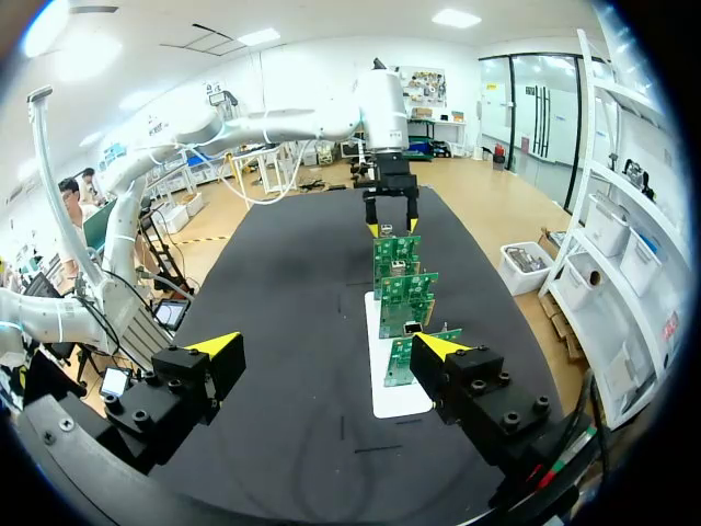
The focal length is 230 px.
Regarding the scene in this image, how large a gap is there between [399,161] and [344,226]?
237mm

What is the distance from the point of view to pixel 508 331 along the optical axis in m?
0.296

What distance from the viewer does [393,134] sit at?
0.420 m

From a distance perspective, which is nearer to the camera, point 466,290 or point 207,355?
point 207,355

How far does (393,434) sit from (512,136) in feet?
15.327

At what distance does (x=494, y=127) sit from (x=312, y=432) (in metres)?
5.038

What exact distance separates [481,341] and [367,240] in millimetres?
349

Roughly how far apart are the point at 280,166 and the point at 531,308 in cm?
308.1

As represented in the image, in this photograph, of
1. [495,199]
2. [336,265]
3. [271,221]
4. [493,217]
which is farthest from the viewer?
[495,199]

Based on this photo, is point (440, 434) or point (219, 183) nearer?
point (440, 434)

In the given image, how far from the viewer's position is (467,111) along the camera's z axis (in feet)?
10.780

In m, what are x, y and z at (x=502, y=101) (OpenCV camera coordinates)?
(3.030, -2.815, 2.666)

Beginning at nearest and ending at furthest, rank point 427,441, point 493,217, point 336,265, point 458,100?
point 427,441
point 336,265
point 493,217
point 458,100

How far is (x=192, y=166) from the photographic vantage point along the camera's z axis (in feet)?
12.215

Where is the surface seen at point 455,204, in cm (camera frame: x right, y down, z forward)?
(127.0, -54.7, 219.7)

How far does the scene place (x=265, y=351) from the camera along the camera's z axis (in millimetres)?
343

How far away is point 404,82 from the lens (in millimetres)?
3112

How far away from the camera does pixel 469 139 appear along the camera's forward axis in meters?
3.610

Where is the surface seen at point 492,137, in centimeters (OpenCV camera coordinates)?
(306.2, -231.6, 332.6)

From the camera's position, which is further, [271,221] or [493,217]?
[493,217]

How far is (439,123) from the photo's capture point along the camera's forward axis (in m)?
3.421

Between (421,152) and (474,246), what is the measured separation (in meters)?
3.693

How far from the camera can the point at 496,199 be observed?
2215 millimetres
